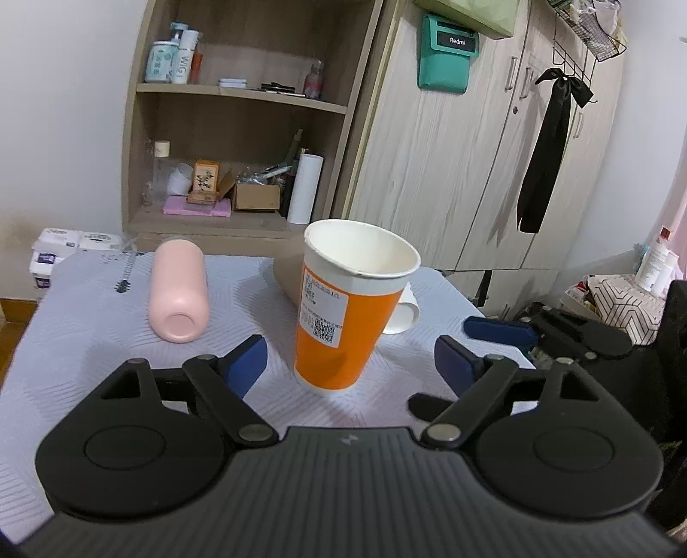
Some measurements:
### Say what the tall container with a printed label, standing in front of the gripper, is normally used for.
Holding drinks

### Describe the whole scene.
A black gripper with blue-padded fingers reaches toward an orange and white cup on a table covered with a pale cloth, with a pink object lying to the left. Behind the table are a wooden shelf unit holding bottles and small boxes, and light wood-grain cabinets with a teal pouch and a black ribbon hanging on them. Another dark mechanical device is visible at the right edge.

### In this picture, how far from the camera is pixel (150, 47)?
From the viewpoint of this photo, pixel (150, 47) is 45.0 cm away.

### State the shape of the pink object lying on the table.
It is roughly cylindrical with rounded edges.

### Find the real distance, not the image one, between the orange paper cup at pixel (339, 318) and the pale patterned tablecloth at pixel (107, 356).
From the orange paper cup at pixel (339, 318) to the pale patterned tablecloth at pixel (107, 356) it is 21.3 cm.

### If you measured straight from the point at pixel (178, 296) to pixel (219, 387) with a ruler, what would you get?
A straight line from the point at pixel (178, 296) to pixel (219, 387) would be 19.8 cm long.

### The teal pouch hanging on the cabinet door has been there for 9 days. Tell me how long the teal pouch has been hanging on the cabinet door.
9 days

